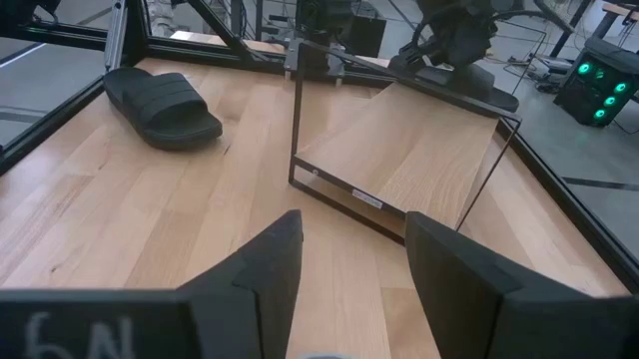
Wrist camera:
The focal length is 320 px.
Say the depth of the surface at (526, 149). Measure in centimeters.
54.9 cm

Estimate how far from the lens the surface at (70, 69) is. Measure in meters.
2.451 m

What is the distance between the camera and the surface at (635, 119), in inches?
119.7 in

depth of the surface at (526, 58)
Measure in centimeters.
352.0 cm

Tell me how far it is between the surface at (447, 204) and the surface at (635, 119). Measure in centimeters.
397.5 cm

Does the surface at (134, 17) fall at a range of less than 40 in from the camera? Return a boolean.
true

